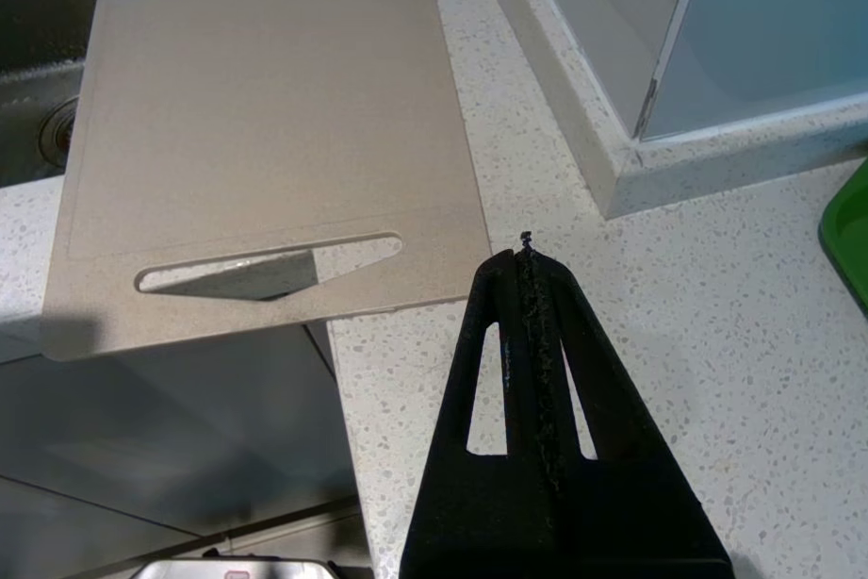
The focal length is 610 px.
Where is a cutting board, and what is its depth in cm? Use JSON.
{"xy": [270, 133], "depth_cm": 41.0}
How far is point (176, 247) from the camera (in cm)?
36.9
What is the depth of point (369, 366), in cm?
31.9
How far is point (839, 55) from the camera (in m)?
0.311
